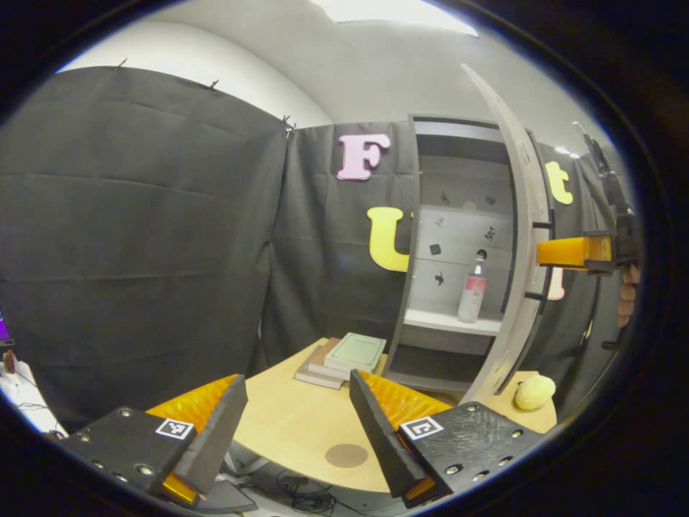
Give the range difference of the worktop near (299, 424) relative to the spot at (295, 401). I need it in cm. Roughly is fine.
About -9 cm
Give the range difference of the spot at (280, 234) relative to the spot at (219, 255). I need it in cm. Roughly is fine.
About 27 cm
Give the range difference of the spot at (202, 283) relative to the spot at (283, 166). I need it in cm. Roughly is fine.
About -31 cm
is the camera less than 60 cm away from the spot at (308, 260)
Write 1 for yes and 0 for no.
0
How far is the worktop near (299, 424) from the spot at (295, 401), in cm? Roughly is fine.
About 10 cm
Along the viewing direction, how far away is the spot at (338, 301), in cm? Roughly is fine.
About 110 cm
